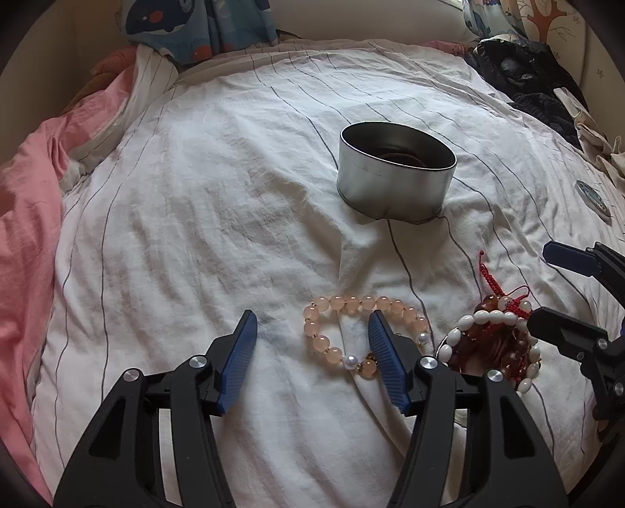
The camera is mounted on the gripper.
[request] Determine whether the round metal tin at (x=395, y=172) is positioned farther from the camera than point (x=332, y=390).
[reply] Yes.
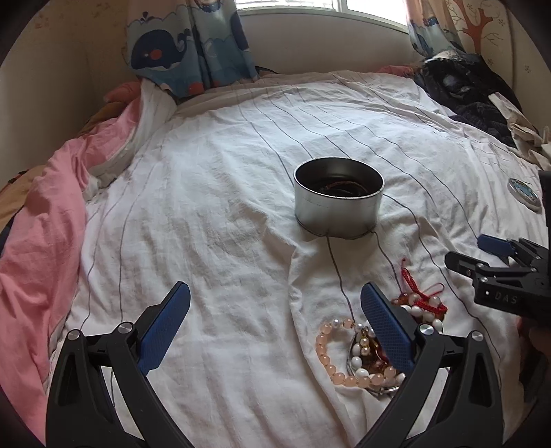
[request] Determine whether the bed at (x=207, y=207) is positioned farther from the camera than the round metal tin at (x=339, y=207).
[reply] Yes.
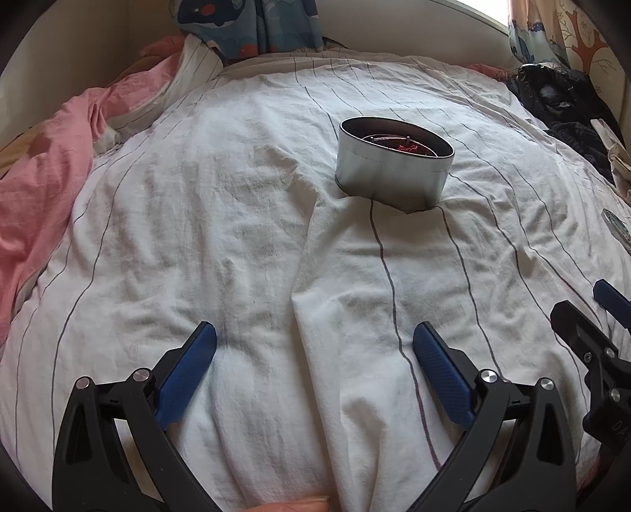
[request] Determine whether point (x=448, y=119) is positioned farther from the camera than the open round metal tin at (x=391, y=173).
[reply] Yes.
